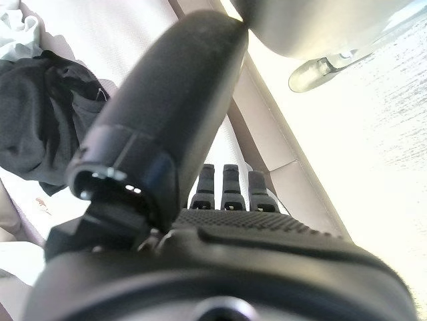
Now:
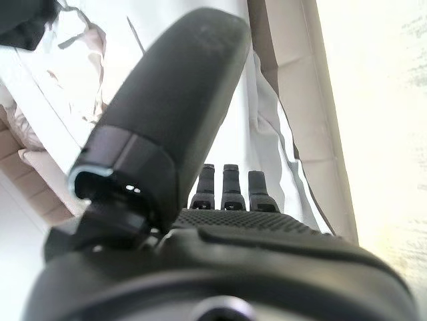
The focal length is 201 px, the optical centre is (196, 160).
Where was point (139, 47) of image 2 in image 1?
hidden
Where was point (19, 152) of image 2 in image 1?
out of view
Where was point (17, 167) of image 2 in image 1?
out of view
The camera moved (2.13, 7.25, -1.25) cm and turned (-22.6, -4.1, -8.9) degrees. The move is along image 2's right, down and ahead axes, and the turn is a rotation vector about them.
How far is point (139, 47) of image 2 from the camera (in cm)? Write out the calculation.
Match in image 1: hidden, so can't triangulate
Estimated depth ≈ 38.8 cm
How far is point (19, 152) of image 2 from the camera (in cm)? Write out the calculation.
Match in image 1: out of view, so can't triangulate
Estimated depth ≈ 133.8 cm
